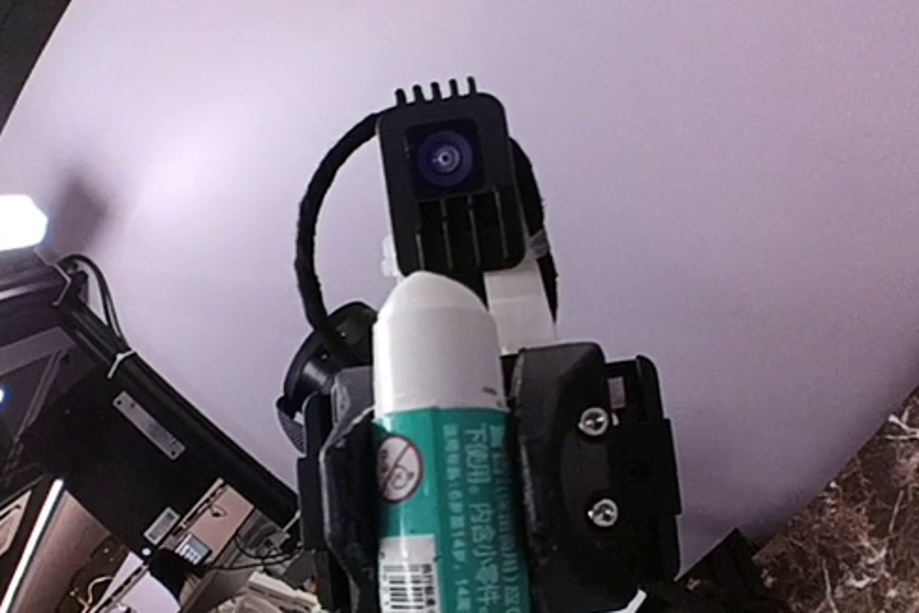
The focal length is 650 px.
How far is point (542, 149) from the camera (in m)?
0.548
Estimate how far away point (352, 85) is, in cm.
55.2
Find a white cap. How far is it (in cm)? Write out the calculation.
Position in the image: (435, 330)
Endpoints: (375, 346), (497, 338)
Span in the image = sqrt((497 - 375)**2 + (346 - 338)**2) = 122 px
True span ~ 1.9 cm
Distance = focal length * true span / span in the image = 650 * 1.9 / 122 = 10.1 cm
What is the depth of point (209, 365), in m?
0.630
